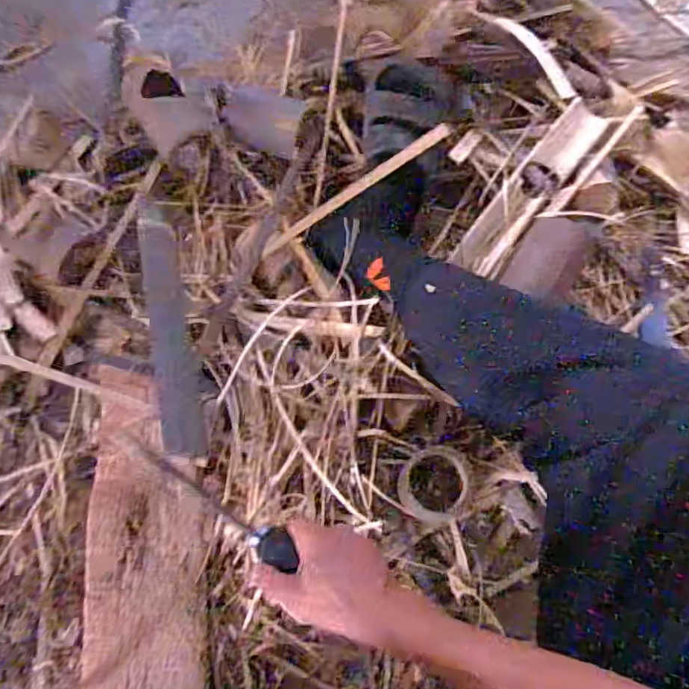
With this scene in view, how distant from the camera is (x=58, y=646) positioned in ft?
1.951

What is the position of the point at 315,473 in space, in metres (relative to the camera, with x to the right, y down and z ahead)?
(-0.030, 0.134, 0.609)

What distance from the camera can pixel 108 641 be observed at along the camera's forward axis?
0.579 m

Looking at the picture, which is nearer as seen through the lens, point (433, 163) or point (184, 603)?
point (184, 603)

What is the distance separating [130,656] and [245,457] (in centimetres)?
21.6

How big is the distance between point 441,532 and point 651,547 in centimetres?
24.1

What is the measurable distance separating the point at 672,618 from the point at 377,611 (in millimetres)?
317

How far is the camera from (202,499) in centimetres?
62.2

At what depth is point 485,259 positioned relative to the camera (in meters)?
0.723

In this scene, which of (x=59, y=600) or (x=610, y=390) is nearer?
(x=59, y=600)

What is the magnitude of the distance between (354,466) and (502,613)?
22.1 centimetres

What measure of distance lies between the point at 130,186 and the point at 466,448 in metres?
0.547

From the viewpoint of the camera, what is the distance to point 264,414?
2.095 ft

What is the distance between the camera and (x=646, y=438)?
27.09 inches

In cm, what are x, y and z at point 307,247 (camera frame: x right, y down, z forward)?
(-4.3, -11.7, 70.8)

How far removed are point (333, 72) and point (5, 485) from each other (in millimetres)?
625

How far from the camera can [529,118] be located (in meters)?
0.774

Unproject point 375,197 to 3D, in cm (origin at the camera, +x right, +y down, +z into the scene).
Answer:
(3.8, -17.6, 70.4)

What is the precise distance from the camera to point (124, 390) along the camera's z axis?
687mm

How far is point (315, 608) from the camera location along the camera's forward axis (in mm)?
606

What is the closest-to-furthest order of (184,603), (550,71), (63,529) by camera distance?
(184,603) < (63,529) < (550,71)

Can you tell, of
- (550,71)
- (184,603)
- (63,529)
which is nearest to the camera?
(184,603)

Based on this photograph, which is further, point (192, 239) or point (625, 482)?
point (192, 239)
